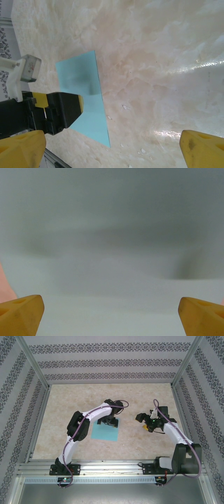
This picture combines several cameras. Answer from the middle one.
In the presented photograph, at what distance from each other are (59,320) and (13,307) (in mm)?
96

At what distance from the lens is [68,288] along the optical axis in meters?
0.131

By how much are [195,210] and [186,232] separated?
1.4 cm

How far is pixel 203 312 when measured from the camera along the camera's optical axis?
7.1 centimetres

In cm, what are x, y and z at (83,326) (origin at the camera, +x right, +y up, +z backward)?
(-3.0, -8.3, -15.4)

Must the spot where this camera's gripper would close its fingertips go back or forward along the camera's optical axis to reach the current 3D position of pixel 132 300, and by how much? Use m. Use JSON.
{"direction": "forward", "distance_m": 0.031}

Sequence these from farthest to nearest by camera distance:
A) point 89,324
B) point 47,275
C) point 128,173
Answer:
point 89,324 → point 47,275 → point 128,173

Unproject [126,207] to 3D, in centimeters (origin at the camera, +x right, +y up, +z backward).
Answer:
(1.1, 3.0, -9.0)

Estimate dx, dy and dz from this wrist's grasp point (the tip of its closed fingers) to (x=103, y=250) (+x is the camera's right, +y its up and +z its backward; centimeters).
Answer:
(-0.6, 3.6, -1.4)

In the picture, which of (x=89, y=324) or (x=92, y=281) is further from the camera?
(x=89, y=324)

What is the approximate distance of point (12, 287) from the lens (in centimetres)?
14.5

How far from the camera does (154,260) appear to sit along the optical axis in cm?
10.4

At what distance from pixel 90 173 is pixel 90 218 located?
0.028 meters

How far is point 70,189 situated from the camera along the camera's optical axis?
3.58 inches

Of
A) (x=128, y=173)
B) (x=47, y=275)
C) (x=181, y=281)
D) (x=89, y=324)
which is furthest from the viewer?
(x=89, y=324)

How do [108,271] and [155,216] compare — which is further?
[108,271]

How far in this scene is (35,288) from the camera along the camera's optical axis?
0.139m

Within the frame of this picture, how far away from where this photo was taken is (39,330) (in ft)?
0.565

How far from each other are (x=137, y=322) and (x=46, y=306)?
0.099 m

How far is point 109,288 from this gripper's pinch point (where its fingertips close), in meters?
0.029

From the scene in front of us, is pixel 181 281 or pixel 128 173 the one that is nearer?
pixel 128 173

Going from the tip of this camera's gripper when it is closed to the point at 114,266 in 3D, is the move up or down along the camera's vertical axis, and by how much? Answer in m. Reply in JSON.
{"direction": "up", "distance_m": 0.023}

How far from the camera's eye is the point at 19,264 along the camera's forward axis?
0.128 m

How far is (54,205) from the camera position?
9.7 cm

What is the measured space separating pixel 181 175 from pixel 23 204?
0.355 ft

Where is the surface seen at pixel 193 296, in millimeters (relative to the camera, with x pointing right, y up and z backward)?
(69, -35, -112)
